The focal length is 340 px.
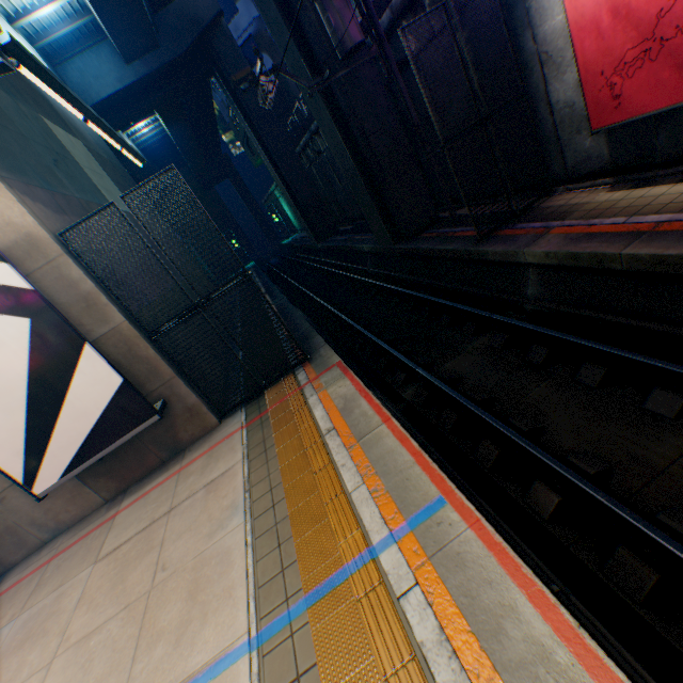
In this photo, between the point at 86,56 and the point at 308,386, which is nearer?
the point at 308,386

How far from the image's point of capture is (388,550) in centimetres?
341

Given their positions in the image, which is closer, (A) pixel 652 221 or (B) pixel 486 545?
(B) pixel 486 545

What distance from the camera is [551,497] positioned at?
13.4ft

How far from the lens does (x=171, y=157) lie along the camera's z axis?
139ft

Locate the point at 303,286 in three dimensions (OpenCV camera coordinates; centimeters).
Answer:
(-239, -347, 2156)

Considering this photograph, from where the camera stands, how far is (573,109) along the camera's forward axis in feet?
24.5

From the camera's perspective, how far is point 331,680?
9.06ft

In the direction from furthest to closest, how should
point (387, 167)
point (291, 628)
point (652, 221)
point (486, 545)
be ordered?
point (387, 167) > point (652, 221) > point (291, 628) > point (486, 545)

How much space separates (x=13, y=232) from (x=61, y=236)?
0.66 meters

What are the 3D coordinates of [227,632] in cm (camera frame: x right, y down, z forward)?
(-118, 303, 355)

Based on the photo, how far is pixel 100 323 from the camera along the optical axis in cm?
671

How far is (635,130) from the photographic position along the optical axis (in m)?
6.73

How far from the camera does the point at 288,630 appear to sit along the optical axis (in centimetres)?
328

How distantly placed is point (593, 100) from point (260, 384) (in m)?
8.83

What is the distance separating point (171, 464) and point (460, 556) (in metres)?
6.66

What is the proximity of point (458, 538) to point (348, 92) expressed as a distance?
12.3m

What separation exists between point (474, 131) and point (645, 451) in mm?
7331

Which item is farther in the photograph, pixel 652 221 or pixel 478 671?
pixel 652 221

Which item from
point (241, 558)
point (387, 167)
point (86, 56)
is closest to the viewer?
point (241, 558)

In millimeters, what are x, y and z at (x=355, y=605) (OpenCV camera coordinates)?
(132, 2425, 3135)

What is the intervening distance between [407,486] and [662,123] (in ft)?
26.4

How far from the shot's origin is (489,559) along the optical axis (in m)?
2.90
